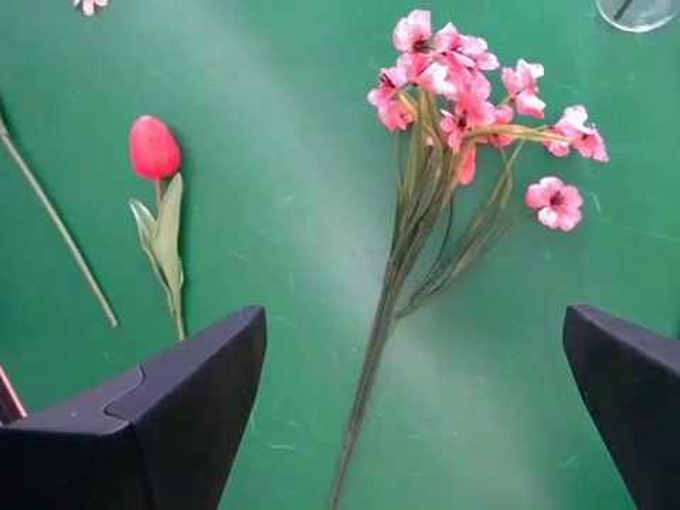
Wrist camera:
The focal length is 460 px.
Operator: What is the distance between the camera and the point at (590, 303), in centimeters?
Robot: About 30.3cm from the camera.
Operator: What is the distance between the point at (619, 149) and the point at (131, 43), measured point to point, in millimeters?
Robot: Looks like 398mm.
